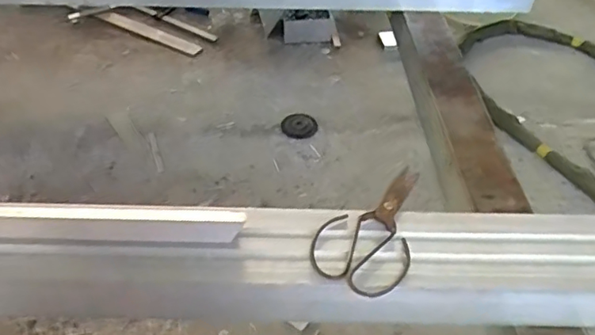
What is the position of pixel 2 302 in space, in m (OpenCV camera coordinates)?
(-0.308, 0.141, 0.584)

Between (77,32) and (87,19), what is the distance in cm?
6.2

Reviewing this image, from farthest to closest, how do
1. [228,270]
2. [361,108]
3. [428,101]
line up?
[361,108] → [428,101] → [228,270]

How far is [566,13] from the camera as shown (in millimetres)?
2028

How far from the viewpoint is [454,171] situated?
2.924 feet

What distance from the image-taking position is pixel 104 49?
174.9 centimetres

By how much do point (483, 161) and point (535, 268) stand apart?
0.284 metres

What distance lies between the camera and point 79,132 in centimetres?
151.2

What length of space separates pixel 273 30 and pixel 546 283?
1.475 meters

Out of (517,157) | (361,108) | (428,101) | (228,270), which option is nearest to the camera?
(228,270)

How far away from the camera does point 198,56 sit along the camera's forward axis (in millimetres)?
1811

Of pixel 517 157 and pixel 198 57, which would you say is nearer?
pixel 517 157

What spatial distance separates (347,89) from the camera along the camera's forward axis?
1761 mm

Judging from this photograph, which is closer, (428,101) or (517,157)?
(428,101)

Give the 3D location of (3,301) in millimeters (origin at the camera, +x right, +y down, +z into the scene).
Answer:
(-307, 140, 584)

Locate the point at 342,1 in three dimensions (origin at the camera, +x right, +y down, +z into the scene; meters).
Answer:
(0.092, -0.337, 1.151)

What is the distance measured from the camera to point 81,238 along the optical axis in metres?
0.583

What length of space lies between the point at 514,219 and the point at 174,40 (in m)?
1.369

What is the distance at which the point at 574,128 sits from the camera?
5.161 ft

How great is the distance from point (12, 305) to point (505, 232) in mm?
535

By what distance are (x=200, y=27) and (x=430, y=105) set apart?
3.415ft

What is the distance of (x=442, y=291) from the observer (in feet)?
1.918

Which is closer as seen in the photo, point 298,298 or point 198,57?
point 298,298
